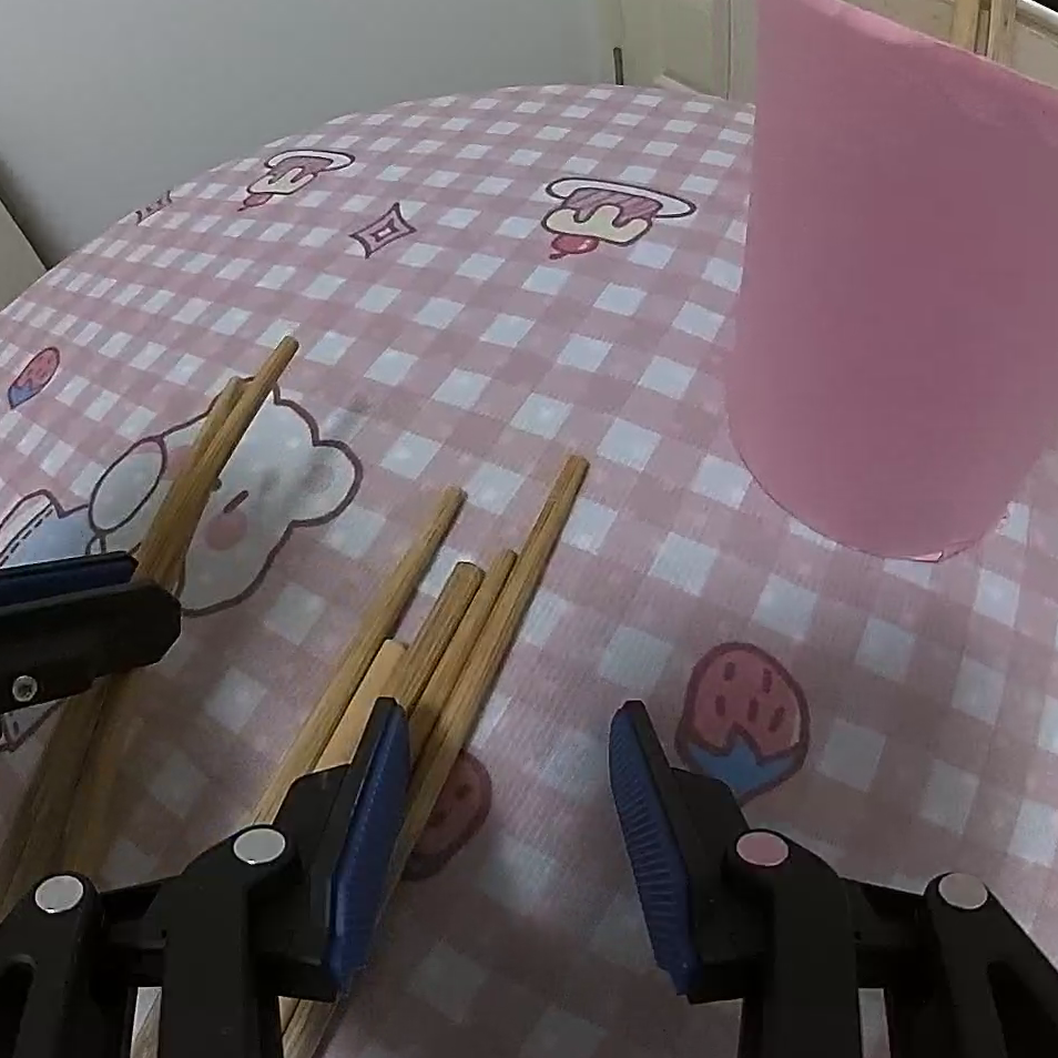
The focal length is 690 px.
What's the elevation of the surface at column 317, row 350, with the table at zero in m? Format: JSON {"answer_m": 0.000}
